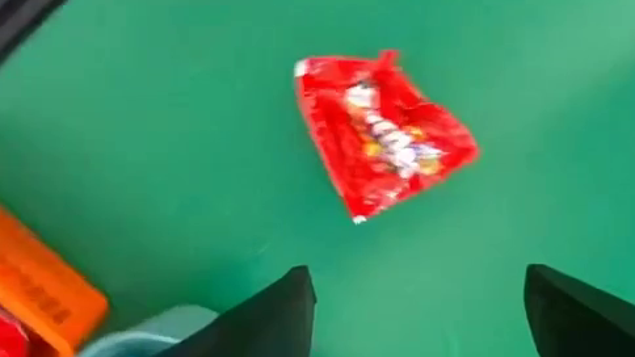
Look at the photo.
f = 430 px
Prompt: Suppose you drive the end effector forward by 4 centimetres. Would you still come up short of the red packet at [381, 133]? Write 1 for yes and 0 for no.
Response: 1

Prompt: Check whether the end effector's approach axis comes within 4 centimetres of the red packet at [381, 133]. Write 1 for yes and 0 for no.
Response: 1

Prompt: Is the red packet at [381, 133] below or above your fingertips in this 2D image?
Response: above

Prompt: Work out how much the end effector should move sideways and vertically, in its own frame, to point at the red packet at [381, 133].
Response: left 0.9 centimetres, then up 2.4 centimetres

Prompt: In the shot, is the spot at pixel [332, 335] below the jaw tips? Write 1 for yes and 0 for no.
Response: 1

